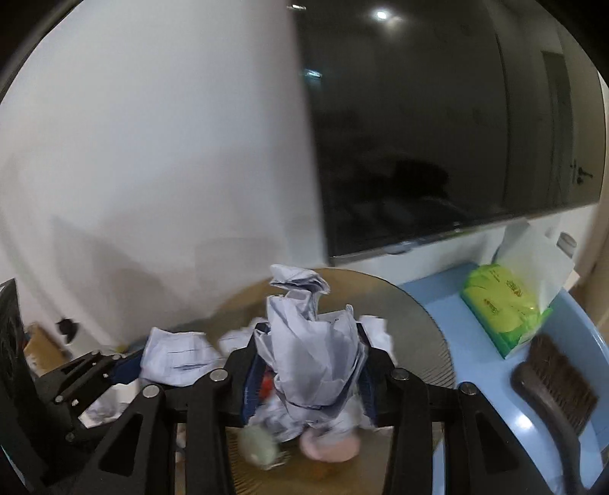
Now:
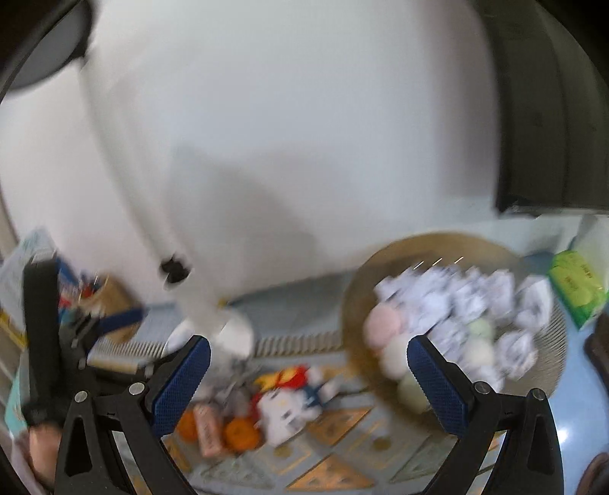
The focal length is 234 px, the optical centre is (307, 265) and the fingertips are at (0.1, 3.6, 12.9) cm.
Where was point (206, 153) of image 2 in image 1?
[70, 220]
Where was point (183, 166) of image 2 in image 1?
[57, 233]
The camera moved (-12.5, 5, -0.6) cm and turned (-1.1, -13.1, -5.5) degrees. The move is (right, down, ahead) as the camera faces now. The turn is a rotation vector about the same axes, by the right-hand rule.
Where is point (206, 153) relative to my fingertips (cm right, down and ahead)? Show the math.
Same point in image 1: (70, 220)
Lens distortion: too large to triangulate
Depth by eye ~ 23.8 cm
Right of the camera ~ -12.1 cm
Down from the camera ~ -13.5 cm
From the fingertips = (right, down, depth) - fingertips = (-12.1, -13.5, 23.8) - (0.1, 3.6, 12.9) = (-12.2, -17.1, 10.9) cm
If I closed now, would that point be between the fingertips? no
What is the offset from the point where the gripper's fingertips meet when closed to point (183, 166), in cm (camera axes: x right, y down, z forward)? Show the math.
Same point in image 1: (57, 233)
Lens distortion: too large to triangulate
Depth by eye ~ 24.5 cm
Right of the camera ~ -15.6 cm
Down from the camera ~ -12.6 cm
From the fingertips = (right, down, depth) - fingertips = (-15.6, -12.6, 24.5) - (0.1, 3.6, 12.9) = (-15.7, -16.2, 11.6) cm
If I closed now, would that point be between the fingertips? no
